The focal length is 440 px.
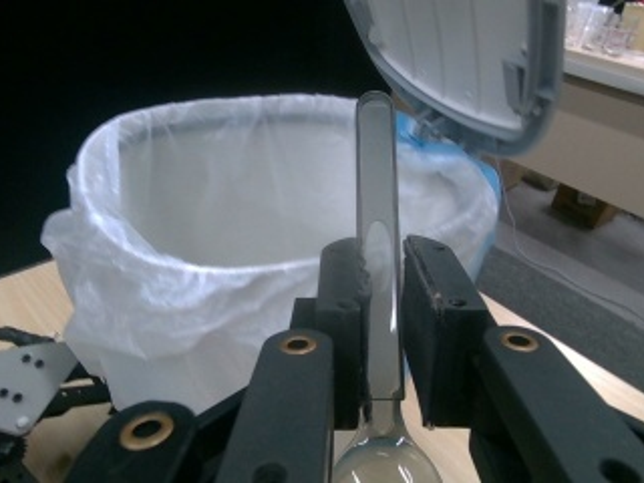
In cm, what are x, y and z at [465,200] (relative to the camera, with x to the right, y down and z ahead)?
(7.8, -2.2, 23.3)

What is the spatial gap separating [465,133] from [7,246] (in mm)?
1284

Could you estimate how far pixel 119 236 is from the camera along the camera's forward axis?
175 millimetres

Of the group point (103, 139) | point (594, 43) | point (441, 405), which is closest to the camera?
point (441, 405)

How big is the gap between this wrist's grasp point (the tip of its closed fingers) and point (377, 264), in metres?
0.011

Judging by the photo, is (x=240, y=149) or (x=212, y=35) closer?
(x=240, y=149)

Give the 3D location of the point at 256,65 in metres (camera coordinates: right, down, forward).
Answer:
(-0.194, -0.527, 1.315)

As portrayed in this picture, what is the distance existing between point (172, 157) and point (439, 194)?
18.0 cm

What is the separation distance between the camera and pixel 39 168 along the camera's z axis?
3.634 ft

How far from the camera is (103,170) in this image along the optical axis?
0.755 ft

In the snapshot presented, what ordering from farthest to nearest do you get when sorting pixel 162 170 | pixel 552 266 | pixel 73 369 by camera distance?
1. pixel 552 266
2. pixel 162 170
3. pixel 73 369

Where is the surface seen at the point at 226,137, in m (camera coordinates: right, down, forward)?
(-0.068, -0.074, 0.315)

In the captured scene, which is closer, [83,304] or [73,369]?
[83,304]

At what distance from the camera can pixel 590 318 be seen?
4.608 ft

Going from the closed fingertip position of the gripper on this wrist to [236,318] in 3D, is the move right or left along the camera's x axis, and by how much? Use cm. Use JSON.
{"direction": "left", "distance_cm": 4.6}

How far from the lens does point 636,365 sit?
4.154 ft

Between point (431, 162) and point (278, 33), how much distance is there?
3.937 ft

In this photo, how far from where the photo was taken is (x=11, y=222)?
113.9cm

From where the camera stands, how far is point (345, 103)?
325mm

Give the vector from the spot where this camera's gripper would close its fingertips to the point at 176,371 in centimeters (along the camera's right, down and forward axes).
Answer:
(-7.5, 4.8, 7.5)

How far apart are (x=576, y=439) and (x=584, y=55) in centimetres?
157.1

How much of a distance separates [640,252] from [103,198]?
2.072 meters

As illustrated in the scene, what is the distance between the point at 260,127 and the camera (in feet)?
1.053

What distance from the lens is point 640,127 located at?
4.078ft

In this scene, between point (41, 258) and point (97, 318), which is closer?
point (97, 318)

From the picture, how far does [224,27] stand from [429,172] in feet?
3.696

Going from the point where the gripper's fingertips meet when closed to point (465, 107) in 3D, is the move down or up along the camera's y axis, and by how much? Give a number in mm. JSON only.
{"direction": "up", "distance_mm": 85}
